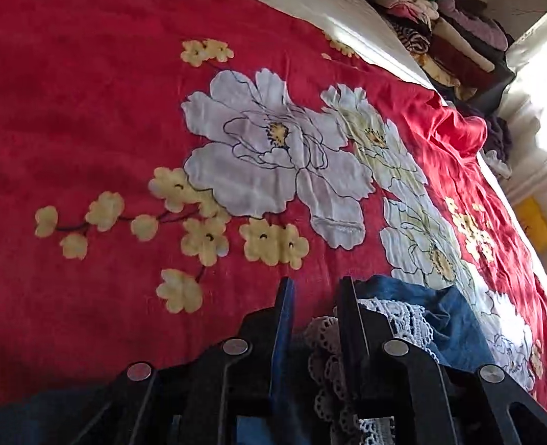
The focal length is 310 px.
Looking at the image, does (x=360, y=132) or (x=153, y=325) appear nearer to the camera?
(x=153, y=325)

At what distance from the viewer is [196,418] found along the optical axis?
5.4 cm

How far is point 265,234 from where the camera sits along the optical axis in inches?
7.17

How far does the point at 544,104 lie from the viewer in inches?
48.53

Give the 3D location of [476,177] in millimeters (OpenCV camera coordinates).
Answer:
(347, -78, 455)

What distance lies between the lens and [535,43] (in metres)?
1.210

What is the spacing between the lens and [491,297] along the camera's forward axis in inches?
11.02

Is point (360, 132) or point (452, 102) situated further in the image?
point (452, 102)

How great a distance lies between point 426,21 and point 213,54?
1.629 metres

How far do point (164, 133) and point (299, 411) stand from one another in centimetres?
17.0

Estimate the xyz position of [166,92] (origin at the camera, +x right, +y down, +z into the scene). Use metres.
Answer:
(-0.076, -0.088, 0.194)

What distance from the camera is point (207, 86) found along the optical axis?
21.7 cm

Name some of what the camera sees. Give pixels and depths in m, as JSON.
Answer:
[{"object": "red floral bedspread", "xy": [61, 117], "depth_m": 0.149}]

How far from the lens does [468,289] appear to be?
10.55 inches

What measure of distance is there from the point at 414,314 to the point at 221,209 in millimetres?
127

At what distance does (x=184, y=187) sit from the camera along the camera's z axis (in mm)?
174

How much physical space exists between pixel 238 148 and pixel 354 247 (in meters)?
0.104

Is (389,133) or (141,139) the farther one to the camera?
(389,133)
